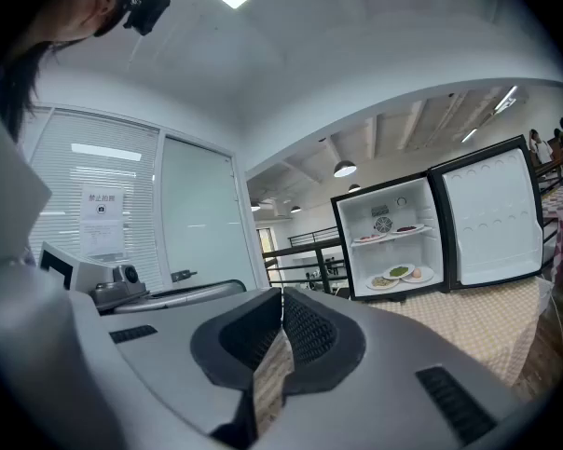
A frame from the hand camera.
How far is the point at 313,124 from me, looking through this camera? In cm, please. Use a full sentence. The estimated depth of the point at 313,124 from the camera is 135 cm.
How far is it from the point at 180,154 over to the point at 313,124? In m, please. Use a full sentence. Taking depth into account, the point at 180,154 and the point at 313,124 are 1.48 m apart.
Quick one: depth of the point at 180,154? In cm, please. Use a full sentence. From the lens, the point at 180,154 is about 119 cm away.
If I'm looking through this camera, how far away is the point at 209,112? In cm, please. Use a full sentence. The estimated depth of the point at 209,112 from the camera is 156 cm.
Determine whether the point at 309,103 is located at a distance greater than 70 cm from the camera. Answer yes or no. Yes.
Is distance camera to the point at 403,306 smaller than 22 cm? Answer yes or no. No.
